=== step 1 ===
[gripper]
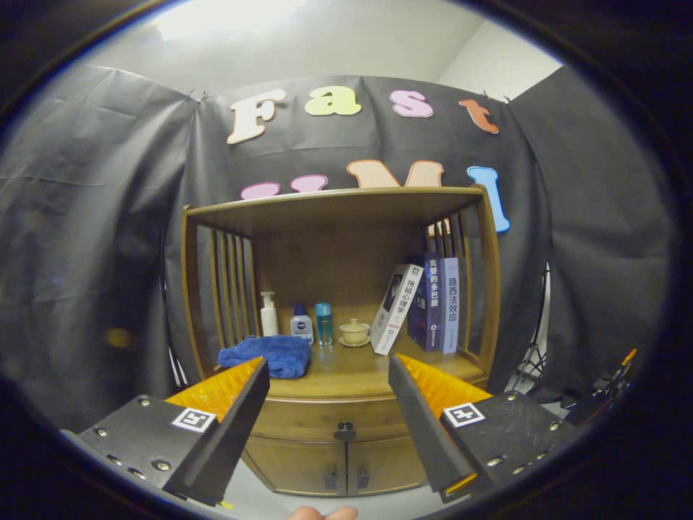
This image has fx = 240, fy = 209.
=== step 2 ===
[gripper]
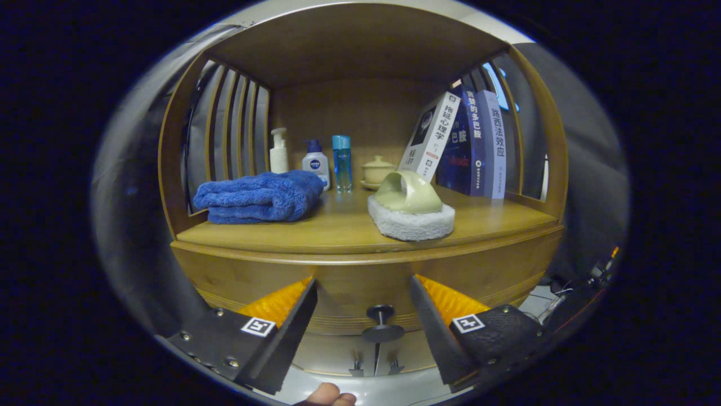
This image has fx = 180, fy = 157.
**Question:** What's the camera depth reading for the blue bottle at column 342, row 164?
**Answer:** The camera sees the blue bottle at column 342, row 164 at a depth of 38.5 cm.

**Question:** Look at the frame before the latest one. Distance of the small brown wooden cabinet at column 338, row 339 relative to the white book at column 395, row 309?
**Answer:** The actual distance between the white book at column 395, row 309 and the small brown wooden cabinet at column 338, row 339 is close to 19.3 cm.

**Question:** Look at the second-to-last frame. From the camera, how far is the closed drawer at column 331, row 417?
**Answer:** Along the camera's viewing axis, the closed drawer at column 331, row 417 is 33.1 cm out.

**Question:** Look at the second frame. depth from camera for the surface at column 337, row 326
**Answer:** The surface at column 337, row 326 appears at a camera distance of 15.3 cm.

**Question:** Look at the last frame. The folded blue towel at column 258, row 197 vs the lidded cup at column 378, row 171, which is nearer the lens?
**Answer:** Of the folded blue towel at column 258, row 197 and the lidded cup at column 378, row 171, the shallower in depth is the folded blue towel.

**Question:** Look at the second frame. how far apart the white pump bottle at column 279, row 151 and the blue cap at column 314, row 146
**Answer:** The vector from the white pump bottle at column 279, row 151 to the blue cap at column 314, row 146 has a length of 8.7 cm.

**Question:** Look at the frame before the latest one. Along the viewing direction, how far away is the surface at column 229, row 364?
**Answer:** The camera sees the surface at column 229, row 364 at a depth of 38.1 cm.

